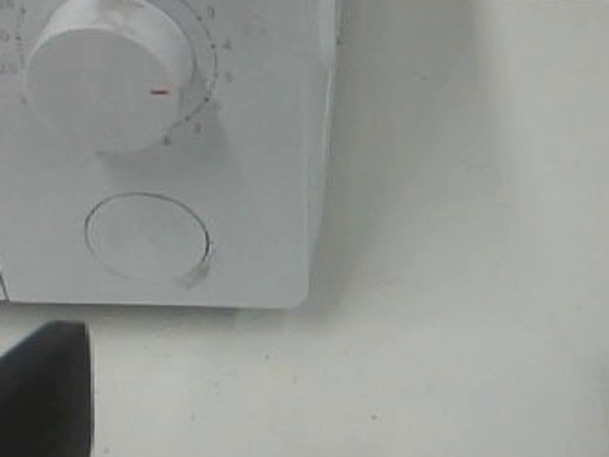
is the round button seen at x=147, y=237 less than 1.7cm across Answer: No
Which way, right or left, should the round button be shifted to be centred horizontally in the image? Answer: Right
